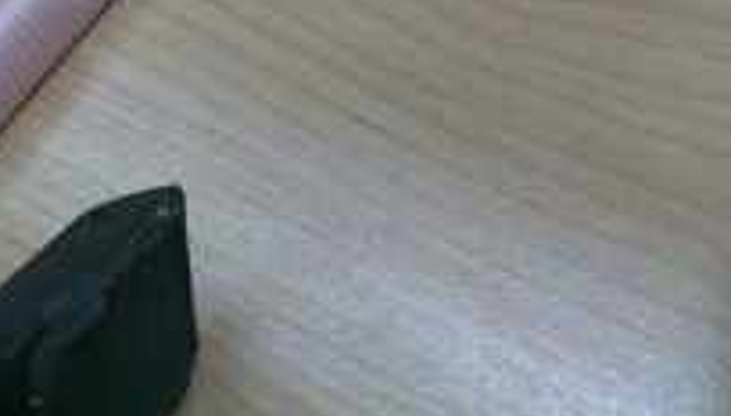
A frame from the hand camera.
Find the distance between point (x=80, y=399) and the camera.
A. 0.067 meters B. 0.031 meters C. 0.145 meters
A
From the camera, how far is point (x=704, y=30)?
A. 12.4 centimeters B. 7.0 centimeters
A
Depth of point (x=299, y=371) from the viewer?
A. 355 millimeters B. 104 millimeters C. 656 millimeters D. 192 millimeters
B
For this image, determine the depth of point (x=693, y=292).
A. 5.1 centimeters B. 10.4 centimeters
B
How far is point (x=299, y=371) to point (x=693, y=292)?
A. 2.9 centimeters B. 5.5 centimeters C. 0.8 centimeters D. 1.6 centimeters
B
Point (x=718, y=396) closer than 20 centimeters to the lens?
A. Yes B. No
A
